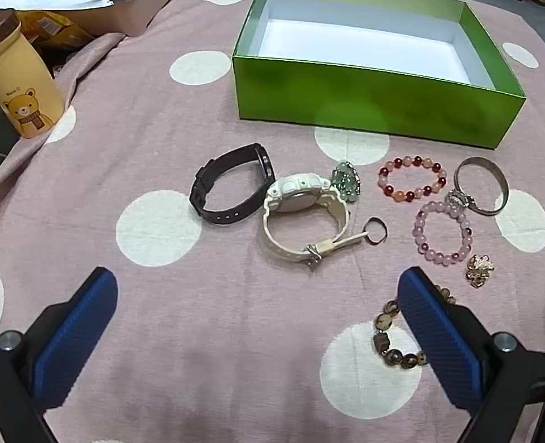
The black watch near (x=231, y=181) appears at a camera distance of 286 millimeters.
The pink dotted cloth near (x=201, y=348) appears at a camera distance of 220 millimeters.
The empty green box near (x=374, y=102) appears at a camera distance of 279 millimeters.
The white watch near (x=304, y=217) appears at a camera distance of 270 millimeters.
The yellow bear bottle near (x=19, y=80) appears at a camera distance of 255 millimeters.
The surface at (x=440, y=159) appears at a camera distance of 298 millimeters.
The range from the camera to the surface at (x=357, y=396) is 204 millimeters.
